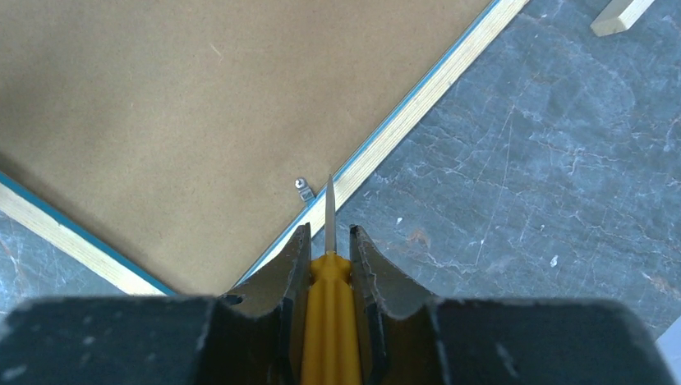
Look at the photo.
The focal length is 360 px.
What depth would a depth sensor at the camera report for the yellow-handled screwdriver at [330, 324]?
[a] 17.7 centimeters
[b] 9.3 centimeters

[b]

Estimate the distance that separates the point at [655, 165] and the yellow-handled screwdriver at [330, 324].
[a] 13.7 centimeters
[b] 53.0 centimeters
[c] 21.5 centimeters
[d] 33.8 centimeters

[d]

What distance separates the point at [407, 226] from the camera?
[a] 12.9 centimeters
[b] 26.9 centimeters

[b]

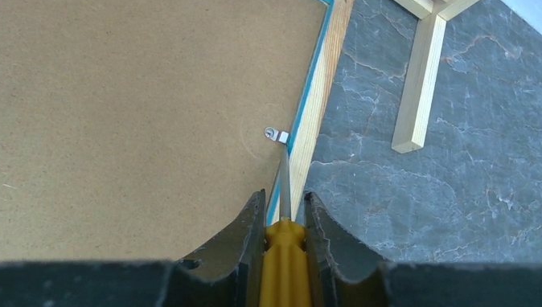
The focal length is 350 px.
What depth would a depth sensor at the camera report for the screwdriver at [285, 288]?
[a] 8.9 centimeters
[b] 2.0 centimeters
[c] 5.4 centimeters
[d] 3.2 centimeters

[a]

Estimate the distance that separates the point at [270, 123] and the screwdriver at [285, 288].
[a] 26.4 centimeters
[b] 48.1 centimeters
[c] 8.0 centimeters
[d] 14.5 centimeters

[d]

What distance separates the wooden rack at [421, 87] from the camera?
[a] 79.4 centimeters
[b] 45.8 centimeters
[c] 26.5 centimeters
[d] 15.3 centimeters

[c]

